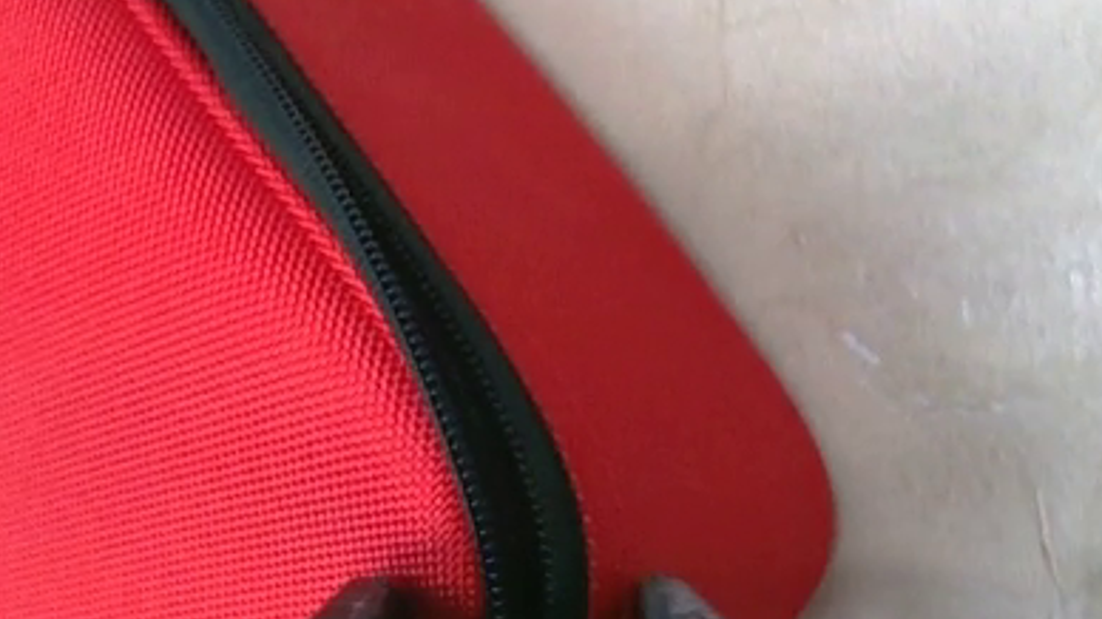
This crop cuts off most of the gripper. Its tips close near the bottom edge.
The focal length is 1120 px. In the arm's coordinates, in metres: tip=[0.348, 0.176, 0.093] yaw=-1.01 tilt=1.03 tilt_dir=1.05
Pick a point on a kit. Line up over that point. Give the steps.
Kit: at (26, 339)
Going straight down, the gripper lands at: (520, 603)
Gap right in the image ≈ -0.082 m
Gap up in the image ≈ 0.039 m
Image right, in the arm's axes = (cos(yaw), sin(yaw)) = (cos(-1.01), sin(-1.01)) = (0.532, -0.847)
Image up, in the arm's axes = (-sin(yaw), cos(yaw)) = (0.847, 0.532)
Move = gap right × image right + gap up × image up = -0.082 × (0.532, -0.847) + 0.039 × (0.847, 0.532) = (-0.011, 0.090) m
Target = tip + move = (0.348, 0.176) + (-0.011, 0.090) = (0.337, 0.266) m
Length of the move = √((-0.011)² + 0.090²) = 0.091 m
Already lined up (within 0.02 m)? 0.091 ≥ 0.02, so no
